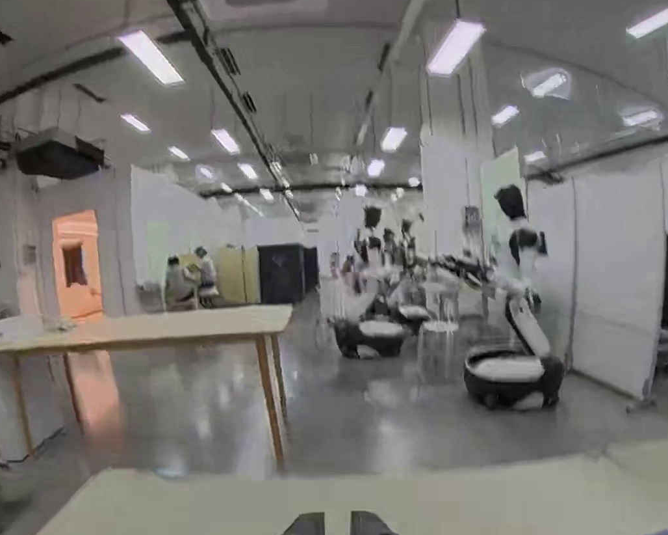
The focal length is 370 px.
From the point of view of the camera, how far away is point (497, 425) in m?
2.04

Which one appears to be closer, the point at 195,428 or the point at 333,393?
the point at 195,428

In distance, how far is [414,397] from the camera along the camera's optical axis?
2.63 meters

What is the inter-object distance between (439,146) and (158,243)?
553.4 cm

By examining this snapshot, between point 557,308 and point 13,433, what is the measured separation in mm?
4538

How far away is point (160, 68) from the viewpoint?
3703 millimetres

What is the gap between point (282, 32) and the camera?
5.87 metres

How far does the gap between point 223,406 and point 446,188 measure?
4.73m

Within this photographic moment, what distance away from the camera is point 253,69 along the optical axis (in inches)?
277.43

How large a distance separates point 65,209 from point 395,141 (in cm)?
667.6

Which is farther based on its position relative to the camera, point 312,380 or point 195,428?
point 312,380

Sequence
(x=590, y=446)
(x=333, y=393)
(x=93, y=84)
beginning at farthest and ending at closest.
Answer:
(x=93, y=84) > (x=333, y=393) > (x=590, y=446)

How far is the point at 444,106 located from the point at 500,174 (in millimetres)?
2623

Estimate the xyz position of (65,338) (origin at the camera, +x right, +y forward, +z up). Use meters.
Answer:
(-1.445, 1.631, -0.300)

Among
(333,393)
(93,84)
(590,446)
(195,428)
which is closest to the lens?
(590,446)

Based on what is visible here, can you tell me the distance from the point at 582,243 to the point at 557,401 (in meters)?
1.46

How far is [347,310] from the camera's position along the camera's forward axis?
13.120 feet

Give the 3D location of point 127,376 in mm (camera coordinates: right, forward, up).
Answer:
(-2271, 3508, -1084)

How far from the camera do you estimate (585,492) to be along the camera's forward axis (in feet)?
2.27

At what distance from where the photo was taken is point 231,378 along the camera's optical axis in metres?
3.33

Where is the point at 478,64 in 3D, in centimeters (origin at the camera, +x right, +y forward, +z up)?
(241.5, 563.6, 365.5)

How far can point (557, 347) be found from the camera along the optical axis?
316.1 cm

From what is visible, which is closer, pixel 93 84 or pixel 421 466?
pixel 421 466
